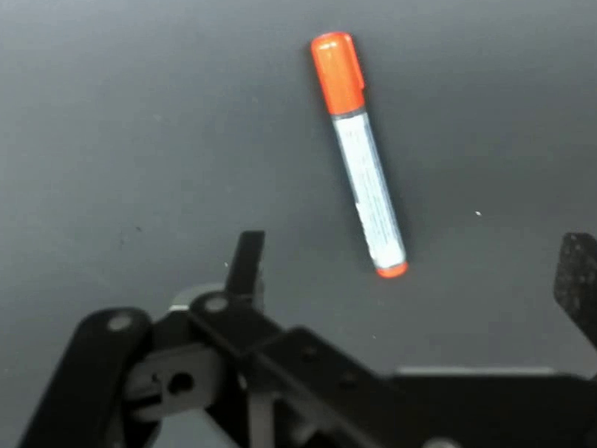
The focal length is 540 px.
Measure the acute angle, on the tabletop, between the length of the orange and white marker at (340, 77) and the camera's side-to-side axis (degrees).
Around 73 deg.

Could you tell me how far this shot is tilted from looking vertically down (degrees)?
Around 25 deg.

